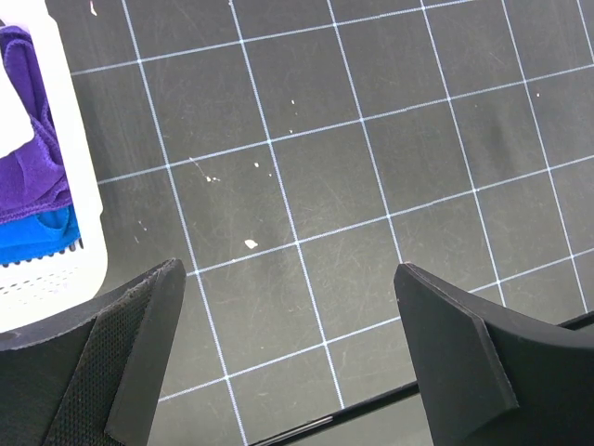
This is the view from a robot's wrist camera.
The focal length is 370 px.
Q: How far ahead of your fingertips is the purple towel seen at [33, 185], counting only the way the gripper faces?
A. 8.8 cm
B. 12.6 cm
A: B.
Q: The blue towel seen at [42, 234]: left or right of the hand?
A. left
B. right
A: A.
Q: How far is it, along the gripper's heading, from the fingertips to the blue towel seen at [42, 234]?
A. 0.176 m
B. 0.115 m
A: B.
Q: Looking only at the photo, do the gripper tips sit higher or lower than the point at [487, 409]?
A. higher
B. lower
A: A.
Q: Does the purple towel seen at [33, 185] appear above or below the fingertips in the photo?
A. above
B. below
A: A.
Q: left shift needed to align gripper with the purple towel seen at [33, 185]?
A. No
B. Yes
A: B.
